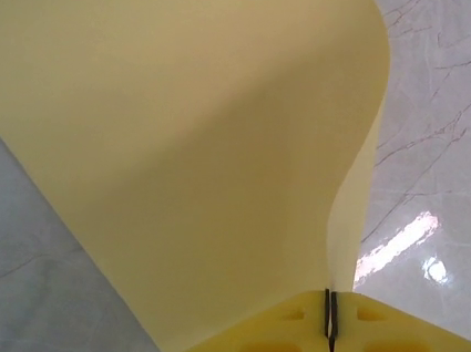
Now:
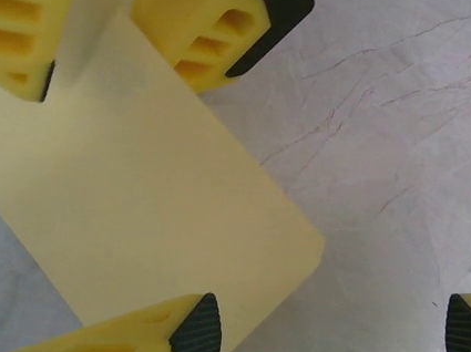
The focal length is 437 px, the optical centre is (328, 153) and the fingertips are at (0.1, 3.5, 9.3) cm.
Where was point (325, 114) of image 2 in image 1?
[452, 115]
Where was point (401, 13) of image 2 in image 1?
out of view
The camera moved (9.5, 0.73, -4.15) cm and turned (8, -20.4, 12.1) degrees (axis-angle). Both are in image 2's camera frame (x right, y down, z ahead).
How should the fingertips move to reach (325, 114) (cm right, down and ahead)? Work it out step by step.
Match in image 1: (452, 115)
Lens distortion: small
Without the rotation = (452, 115) rotated by (-8, 20.4, -12.1) degrees = (639, 127)
Shift in x = 639 - 325 = 314 px
Pixels from centre = 639 - 328 = 311 px
Depth = (focal length × move right - pixels from centre × move ahead) / shift = (437 × 9.5 - 311 × (-4.15)) / 314 = (4151.5 - (-1290.65)) / 314 = 5442.15 / 314 = 17.3 cm
Right of the camera = (x - centre x) × depth / focal length = (325 - 328) × 17.3 / 437 = -0.1 cm
Down from the camera = (y - centre y) × depth / focal length = (114 - 153) × 17.3 / 437 = -1.5 cm
From the fingertips = (right, down, depth) - fingertips = (-0.1, -1.5, 17.3) - (0.1, 3.5, 9.3) = (-0.2, -5.0, 8.0) cm
If I closed now, would that point be between the fingertips? no
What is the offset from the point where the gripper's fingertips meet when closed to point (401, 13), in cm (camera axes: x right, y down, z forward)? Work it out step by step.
Match in image 1: out of view, so can't triangulate
Depth ≈ 18.3 cm
Right of the camera = (x - centre x) × depth / focal length = (401 - 328) × 18.3 / 437 = 3.1 cm
Down from the camera = (y - centre y) × depth / focal length = (13 - 153) × 18.3 / 437 = -5.9 cm
From the fingertips = (right, down, depth) - fingertips = (3.1, -5.9, 18.3) - (0.1, 3.5, 9.3) = (3.0, -9.4, 9.0) cm
If I closed now, would that point be between the fingertips? no
